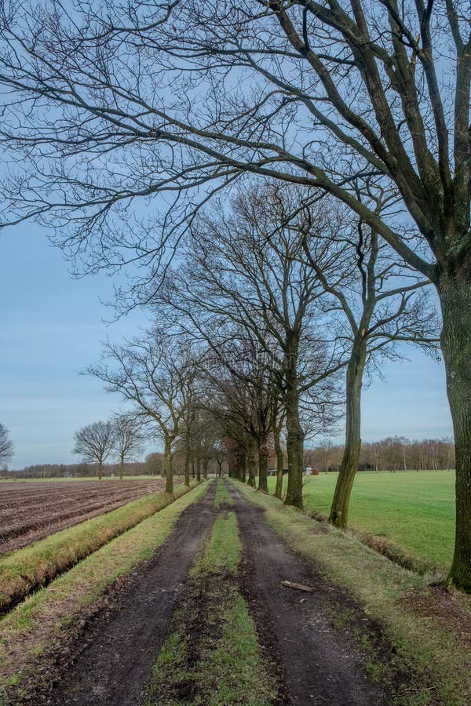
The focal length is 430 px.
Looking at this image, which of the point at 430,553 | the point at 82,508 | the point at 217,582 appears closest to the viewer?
the point at 217,582

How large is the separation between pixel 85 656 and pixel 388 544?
10000mm

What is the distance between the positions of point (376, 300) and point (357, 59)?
335 inches

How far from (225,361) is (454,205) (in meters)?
11.9

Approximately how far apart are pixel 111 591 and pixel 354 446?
8.25 metres

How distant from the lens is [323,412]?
20906 mm

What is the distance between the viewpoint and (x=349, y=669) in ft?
13.0

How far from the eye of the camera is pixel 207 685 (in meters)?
3.73

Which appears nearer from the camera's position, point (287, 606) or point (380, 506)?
point (287, 606)

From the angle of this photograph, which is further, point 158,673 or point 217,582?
point 217,582

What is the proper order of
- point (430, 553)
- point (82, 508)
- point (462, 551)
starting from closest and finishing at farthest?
point (462, 551) < point (430, 553) < point (82, 508)

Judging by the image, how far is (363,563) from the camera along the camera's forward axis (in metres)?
7.81

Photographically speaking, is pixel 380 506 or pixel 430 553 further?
pixel 380 506

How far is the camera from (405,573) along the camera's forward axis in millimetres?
7125

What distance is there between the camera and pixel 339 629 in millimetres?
4938

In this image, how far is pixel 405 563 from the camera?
10.3m

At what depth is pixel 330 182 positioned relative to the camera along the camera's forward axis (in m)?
6.40

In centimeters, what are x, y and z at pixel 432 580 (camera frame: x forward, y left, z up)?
(623, -288, -334)

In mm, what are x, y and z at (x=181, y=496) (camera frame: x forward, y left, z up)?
(28312, 3582, -9595)

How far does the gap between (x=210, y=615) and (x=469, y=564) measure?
3.41 m

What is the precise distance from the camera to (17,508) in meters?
22.4

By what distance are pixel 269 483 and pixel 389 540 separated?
47438mm

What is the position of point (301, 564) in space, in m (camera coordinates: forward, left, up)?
(8.29, -1.28, -4.13)
